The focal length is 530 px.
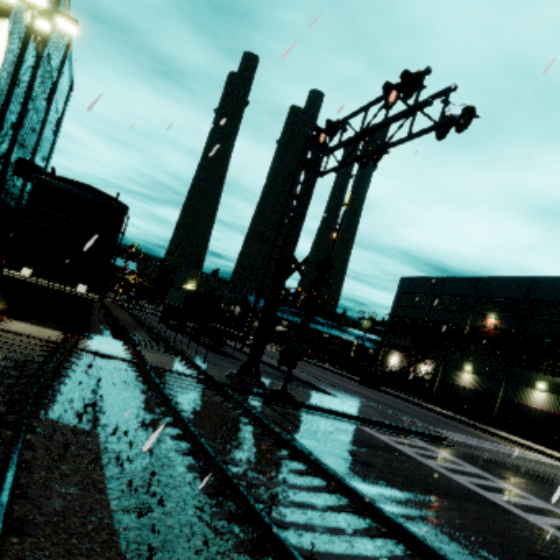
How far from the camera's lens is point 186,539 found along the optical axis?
16.5ft

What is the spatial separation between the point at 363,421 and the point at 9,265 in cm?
1342

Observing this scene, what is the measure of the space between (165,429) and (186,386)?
571cm

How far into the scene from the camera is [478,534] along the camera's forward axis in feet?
27.4

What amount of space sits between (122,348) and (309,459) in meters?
11.5

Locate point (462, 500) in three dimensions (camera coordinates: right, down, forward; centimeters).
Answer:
(408, 494, 1077)

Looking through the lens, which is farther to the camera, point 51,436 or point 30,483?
point 51,436

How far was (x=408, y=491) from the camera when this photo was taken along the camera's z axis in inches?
401

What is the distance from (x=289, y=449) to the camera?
9.96m

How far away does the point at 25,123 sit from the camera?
97.1 feet

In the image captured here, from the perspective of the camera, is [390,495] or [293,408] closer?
[390,495]

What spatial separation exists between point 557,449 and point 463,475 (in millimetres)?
22742

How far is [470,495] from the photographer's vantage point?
11.5 m

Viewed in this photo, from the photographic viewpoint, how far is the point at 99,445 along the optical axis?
7.86 m

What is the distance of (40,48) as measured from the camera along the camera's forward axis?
89.7ft

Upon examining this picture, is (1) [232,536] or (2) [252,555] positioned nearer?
(2) [252,555]

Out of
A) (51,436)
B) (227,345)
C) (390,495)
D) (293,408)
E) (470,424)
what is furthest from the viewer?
(227,345)

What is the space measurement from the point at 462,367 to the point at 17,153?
3466 cm

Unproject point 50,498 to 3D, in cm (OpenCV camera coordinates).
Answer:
(-223, 219, 528)

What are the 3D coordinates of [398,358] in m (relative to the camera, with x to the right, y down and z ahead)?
(15.72, 10.61, 66.72)

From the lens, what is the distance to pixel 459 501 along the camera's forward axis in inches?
414

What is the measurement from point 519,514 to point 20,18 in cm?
2370

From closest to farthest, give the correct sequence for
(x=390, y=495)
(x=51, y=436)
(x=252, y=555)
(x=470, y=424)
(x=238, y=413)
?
(x=252, y=555)
(x=51, y=436)
(x=390, y=495)
(x=238, y=413)
(x=470, y=424)
